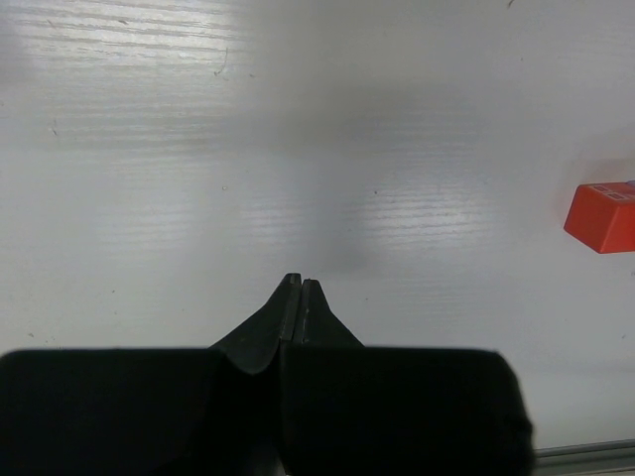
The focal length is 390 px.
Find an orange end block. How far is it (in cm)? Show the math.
Pixel: (600, 218)
Edge pixels: (599, 183), (599, 252)
Span in pixels = 252 - 183 = 69 px
Actual span ≈ 3.9 cm
Distance from the camera = focal length × actual span / span in pixels = 390 × 3.9 / 69 = 22.0 cm
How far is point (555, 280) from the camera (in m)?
0.256
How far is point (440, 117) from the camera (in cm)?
19.3
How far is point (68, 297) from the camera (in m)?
0.214
